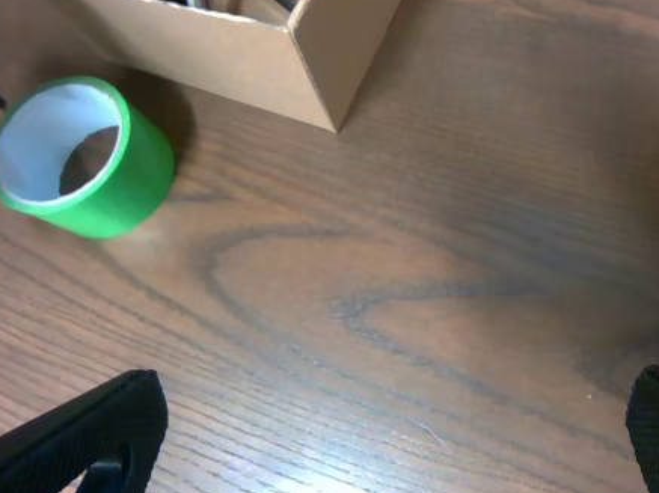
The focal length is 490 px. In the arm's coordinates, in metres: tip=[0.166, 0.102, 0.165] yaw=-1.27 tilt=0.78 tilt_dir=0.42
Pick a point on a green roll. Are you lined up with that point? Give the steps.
Green roll: at (77, 106)
Where the gripper would land if lowered straight down: (431, 404)
Gap right in the image: about -0.217 m
Gap up in the image: about 0.173 m
Image right, in the arm's axes = (cos(yaw), sin(yaw)) = (cos(-1.27), sin(-1.27)) = (0.296, -0.955)
Image up, in the arm's axes = (-sin(yaw), cos(yaw)) = (0.955, 0.296)
Move = gap right * image right + gap up * image up = -0.217 * (0.296, -0.955) + 0.173 * (0.955, 0.296) = (0.101, 0.258) m
Target = tip + move = (0.166, 0.102) + (0.101, 0.258) = (0.267, 0.360) m
Distance to move = sqrt(0.101^2 + 0.258^2) = 0.277 m
Lined up (within 0.02 m)? 0.277 >= 0.02, so no
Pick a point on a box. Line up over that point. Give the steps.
Box: at (285, 68)
Where the gripper would land if lowered straight down: (431, 404)
Gap right in the image: about -0.072 m
Gap up in the image: about 0.168 m
Image right, in the arm's axes = (cos(yaw), sin(yaw)) = (cos(-1.27), sin(-1.27)) = (0.296, -0.955)
Image up, in the arm's axes = (-sin(yaw), cos(yaw)) = (0.955, 0.296)
Move = gap right * image right + gap up * image up = -0.072 * (0.296, -0.955) + 0.168 * (0.955, 0.296) = (0.139, 0.118) m
Target = tip + move = (0.166, 0.102) + (0.139, 0.118) = (0.305, 0.220) m
Distance to move = sqrt(0.139^2 + 0.118^2) = 0.182 m
Lined up to begin with (within 0.02 m)? 0.182 >= 0.02, so no
